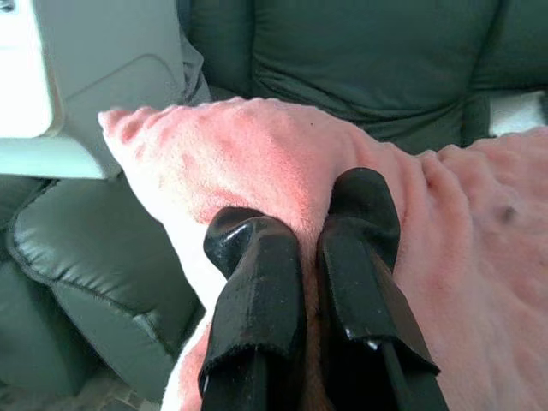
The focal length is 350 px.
Seen from the camera, the point at <218, 20> lies at a depth of 81.1 cm.
Relative to the camera, the point at <402, 156> sits at a depth of 14.8 cm.
The distance between the lens and the point at <43, 227> is 41.8 cm.
With the point at <365, 218> set to zero depth, the point at <172, 338> sits at 35.5 cm.
